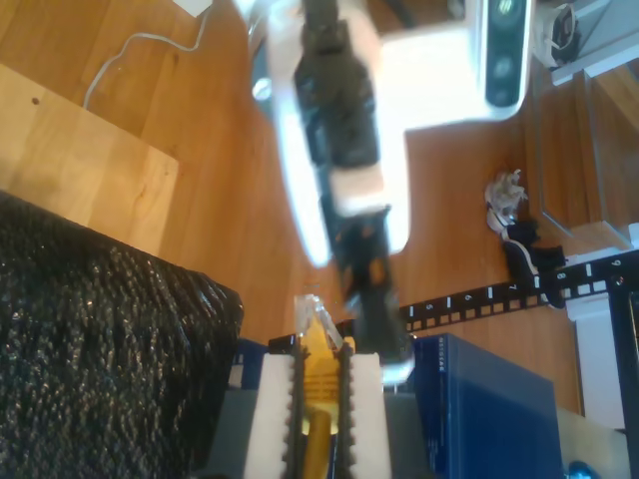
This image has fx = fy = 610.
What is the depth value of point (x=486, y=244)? 289.6 centimetres
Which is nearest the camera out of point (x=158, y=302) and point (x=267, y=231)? point (x=158, y=302)
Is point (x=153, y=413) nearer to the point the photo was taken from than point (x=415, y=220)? yep
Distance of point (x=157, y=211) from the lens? 74.2 centimetres
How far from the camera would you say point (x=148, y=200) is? 73.7 centimetres
